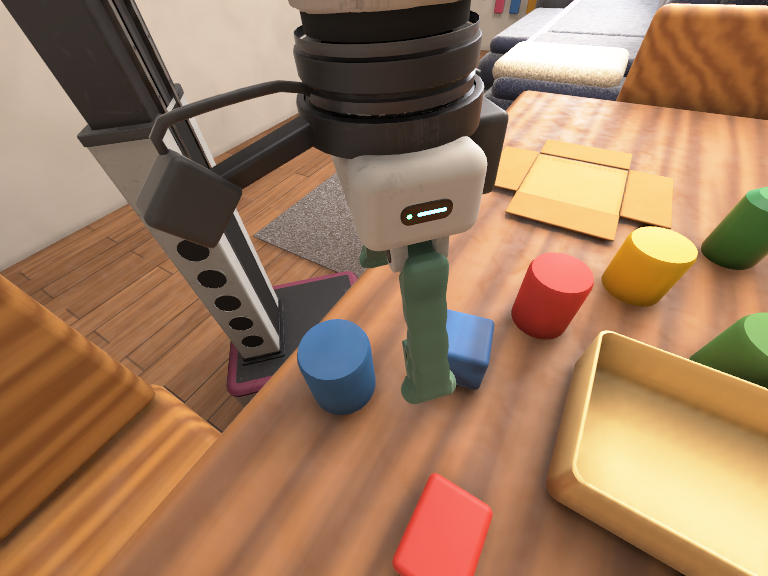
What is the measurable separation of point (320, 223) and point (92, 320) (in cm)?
107.9

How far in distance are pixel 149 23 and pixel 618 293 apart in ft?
8.296

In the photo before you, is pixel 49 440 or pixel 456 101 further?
pixel 49 440

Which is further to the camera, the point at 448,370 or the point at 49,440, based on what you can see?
the point at 49,440

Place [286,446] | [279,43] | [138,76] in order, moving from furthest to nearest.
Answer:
[279,43] > [138,76] > [286,446]

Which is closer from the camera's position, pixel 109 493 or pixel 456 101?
pixel 456 101

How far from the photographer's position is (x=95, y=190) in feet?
5.926

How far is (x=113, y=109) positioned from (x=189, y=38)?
2105 millimetres

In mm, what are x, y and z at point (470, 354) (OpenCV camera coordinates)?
(71, 55, 263)

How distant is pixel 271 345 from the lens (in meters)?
0.888

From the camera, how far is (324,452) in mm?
265

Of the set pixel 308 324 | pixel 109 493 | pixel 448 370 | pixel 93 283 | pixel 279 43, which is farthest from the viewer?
pixel 279 43

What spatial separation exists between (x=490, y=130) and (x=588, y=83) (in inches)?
66.88

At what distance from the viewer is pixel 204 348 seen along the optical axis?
4.066ft

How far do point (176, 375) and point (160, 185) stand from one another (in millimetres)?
1322

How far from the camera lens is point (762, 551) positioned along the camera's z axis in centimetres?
21.0

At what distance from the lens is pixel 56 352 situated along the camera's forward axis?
16.99 inches

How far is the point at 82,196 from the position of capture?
1.767m

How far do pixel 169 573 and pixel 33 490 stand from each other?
1.490 feet

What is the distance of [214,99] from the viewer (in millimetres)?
96

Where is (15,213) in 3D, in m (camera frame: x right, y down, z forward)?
(-1.806, -0.365, 1.571)

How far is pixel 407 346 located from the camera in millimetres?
161

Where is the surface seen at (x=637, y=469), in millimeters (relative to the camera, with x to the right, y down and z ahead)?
(193, 138, 244)
